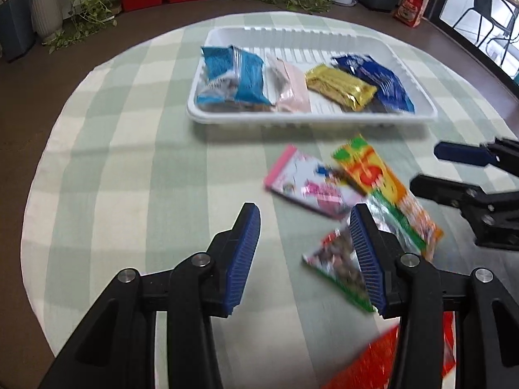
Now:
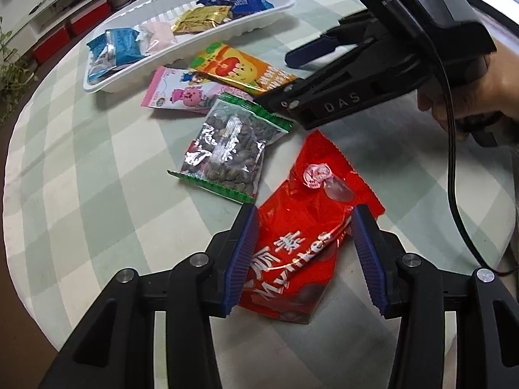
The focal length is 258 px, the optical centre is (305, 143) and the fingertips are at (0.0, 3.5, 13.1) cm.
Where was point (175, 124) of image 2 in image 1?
[294, 213]
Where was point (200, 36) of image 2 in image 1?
[346, 118]
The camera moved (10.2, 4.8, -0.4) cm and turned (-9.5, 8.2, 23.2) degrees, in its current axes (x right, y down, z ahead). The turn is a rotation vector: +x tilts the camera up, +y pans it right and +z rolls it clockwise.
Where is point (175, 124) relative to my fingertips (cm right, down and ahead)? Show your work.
In image 1: (294, 213)
Lens distortion: too large to triangulate
Estimated depth ≈ 22.4 cm
Right of the camera ≈ -12.4 cm
Down from the camera ≈ -1.8 cm
From the fingertips = (right, down, depth) - fingertips = (-12.4, -1.8, 22.4) - (0.0, 3.5, 13.1) = (-12.4, -5.3, 9.3) cm
Would closing now pinch that exact spot? no
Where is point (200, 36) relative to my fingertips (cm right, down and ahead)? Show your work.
In image 1: (346, 118)
Lens distortion: too large to triangulate
Estimated depth ≈ 26.1 cm
Right of the camera ≈ -12.0 cm
Down from the camera ≈ -12.3 cm
From the fingertips = (right, down, depth) - fingertips = (-12.0, -12.3, 26.1) - (0.0, 3.5, 13.1) = (-12.0, -15.8, 13.0) cm
Would closing now pinch that exact spot? no
